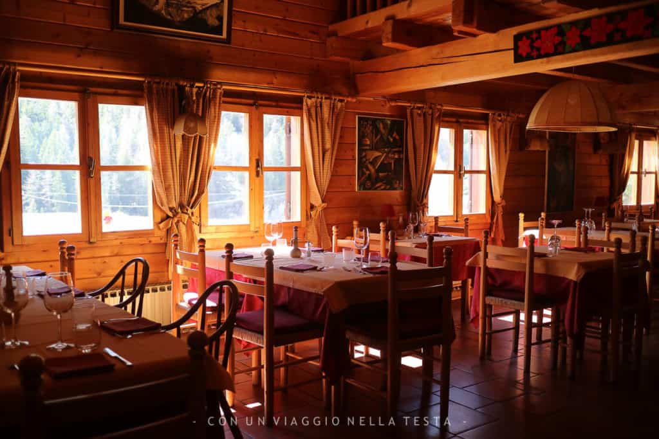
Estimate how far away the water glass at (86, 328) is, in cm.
201.2
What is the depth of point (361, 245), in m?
3.830
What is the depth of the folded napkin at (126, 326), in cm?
226.8
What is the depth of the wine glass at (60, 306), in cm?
204.5
